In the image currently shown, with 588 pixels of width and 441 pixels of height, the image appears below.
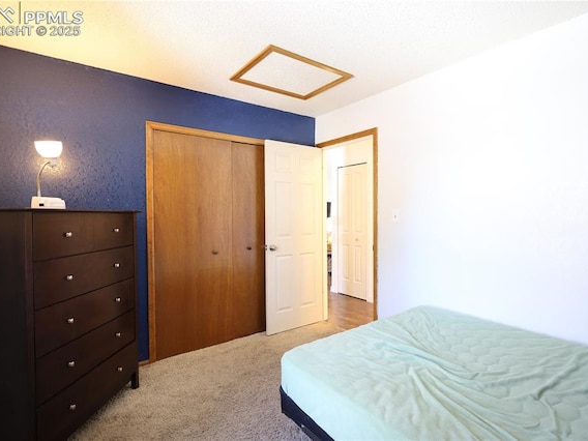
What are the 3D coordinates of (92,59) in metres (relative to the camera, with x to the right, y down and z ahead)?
(-1.51, -1.20, 2.08)

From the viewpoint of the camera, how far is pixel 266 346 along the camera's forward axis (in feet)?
9.20

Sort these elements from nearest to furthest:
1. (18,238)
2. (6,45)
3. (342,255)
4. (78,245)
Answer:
1. (18,238)
2. (78,245)
3. (6,45)
4. (342,255)

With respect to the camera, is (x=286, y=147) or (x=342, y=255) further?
(x=342, y=255)

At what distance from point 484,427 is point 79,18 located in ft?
9.11

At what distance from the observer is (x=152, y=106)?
2457mm

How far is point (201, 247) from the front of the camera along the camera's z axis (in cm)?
276

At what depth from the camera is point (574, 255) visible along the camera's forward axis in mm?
1760

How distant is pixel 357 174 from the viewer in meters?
4.63

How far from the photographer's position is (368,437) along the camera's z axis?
107 cm

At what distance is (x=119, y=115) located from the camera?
2310 millimetres

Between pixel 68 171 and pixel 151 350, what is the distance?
1.60 meters

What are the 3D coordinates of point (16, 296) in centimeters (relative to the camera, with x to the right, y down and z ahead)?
(-131, 36, 130)

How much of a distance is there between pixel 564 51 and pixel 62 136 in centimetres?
340

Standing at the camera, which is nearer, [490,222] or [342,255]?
[490,222]

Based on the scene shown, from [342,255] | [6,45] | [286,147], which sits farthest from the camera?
[342,255]

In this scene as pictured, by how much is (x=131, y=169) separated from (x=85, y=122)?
0.46 meters

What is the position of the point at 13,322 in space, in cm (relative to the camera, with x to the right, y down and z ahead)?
(-132, 48, 130)

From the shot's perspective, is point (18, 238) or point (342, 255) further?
point (342, 255)

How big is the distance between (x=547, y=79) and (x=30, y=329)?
3.20m

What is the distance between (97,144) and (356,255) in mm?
3730

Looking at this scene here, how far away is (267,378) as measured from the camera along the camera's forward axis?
224 centimetres

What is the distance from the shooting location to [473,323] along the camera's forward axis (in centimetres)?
199
